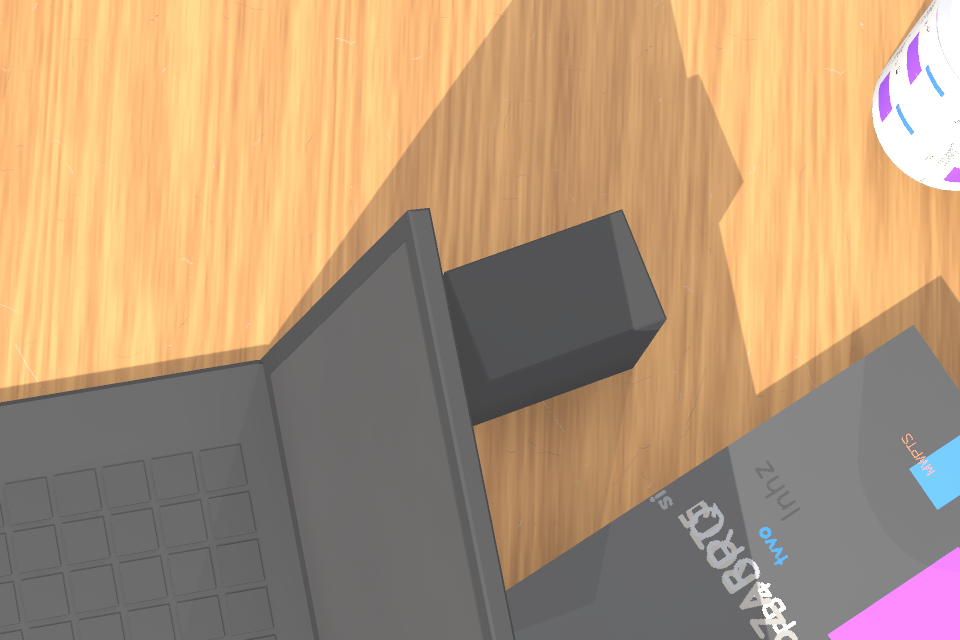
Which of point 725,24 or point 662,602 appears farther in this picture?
point 725,24

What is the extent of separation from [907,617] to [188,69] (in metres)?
0.360

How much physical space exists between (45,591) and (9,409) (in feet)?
0.239

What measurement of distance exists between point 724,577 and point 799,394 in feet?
0.309

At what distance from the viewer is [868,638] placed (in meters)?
1.386

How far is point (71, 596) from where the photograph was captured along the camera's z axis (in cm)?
137.5

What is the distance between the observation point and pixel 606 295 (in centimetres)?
135.0

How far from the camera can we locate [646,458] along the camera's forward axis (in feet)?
4.678

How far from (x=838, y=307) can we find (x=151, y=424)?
282 millimetres

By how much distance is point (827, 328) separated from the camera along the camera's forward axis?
1.447m

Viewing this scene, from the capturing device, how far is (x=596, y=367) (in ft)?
4.584

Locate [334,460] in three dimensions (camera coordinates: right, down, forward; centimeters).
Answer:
(-5.4, 5.2, 133.0)

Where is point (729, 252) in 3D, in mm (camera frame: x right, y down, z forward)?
(101, -27, 1450)

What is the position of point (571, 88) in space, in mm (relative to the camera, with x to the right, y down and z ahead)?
(37, -94, 1459)

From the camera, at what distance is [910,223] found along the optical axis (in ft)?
4.794

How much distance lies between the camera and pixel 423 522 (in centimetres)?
124.3

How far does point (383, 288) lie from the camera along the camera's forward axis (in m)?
1.255

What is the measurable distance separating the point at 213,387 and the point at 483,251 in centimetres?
12.4

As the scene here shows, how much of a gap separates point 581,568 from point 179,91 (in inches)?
9.98
